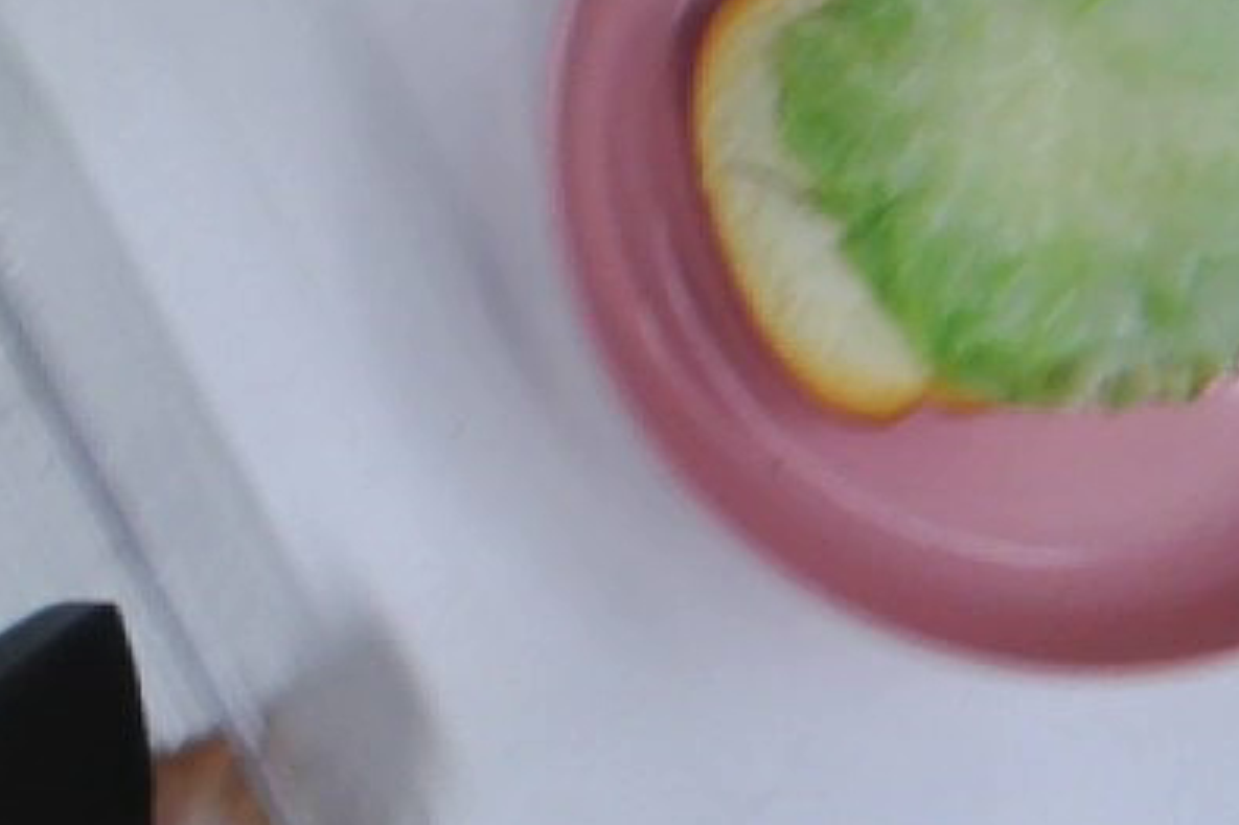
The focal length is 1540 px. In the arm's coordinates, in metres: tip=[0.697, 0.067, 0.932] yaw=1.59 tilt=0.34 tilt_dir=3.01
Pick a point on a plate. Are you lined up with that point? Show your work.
Plate: at (1165, 534)
Where the gripper would land: (691, 429)
Error right in the image: about 0.101 m
Error up in the image: about -0.022 m
Image right, in the arm's axes = (cos(yaw), sin(yaw)) = (cos(1.59), sin(1.59)) = (-0.019, 1.000)
Image up, in the arm's axes = (-sin(yaw), cos(yaw)) = (-1.000, -0.019)
Move = error right * image right + error up * image up = 0.101 * (-0.019, 1.000) + (-0.022) * (-1.000, -0.019) = (0.020, 0.101) m
Target = tip + move = (0.697, 0.067) + (0.020, 0.101) = (0.717, 0.168) m
Distance to move = sqrt(0.020^2 + 0.101^2) = 0.103 m
Lined up (within 0.02 m)? 0.103 >= 0.02, so no
